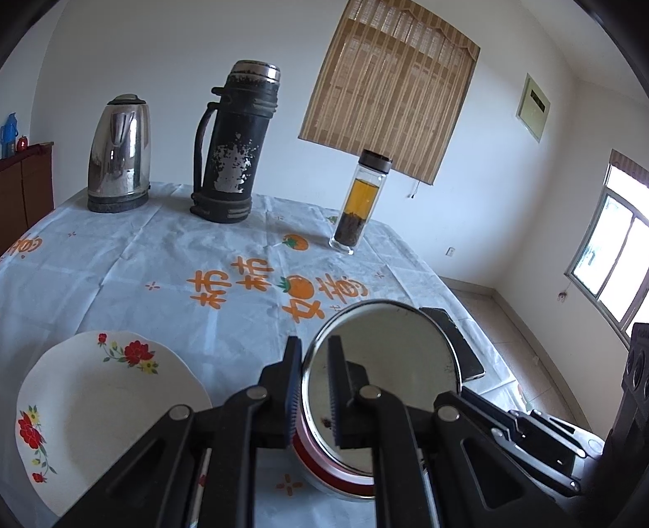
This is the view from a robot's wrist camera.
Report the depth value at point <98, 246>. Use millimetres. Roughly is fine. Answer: 289
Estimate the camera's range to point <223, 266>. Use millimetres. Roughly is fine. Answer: 362
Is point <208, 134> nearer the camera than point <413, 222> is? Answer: yes
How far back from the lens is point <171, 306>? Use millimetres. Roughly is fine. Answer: 261
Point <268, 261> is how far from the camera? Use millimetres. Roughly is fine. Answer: 413
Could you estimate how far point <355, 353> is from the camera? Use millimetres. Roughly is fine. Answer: 147
